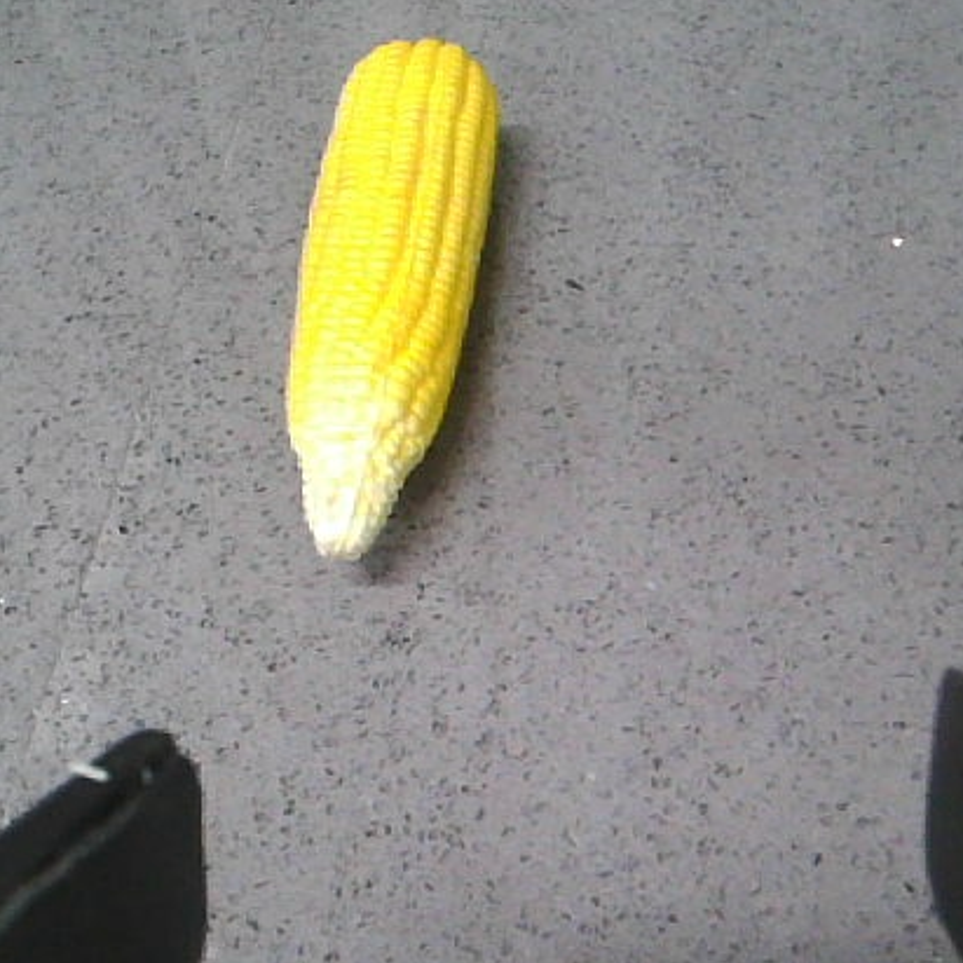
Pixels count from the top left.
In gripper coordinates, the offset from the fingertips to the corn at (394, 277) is 4.6 centimeters left, 1.6 centimeters up and 20.7 centimeters forward.
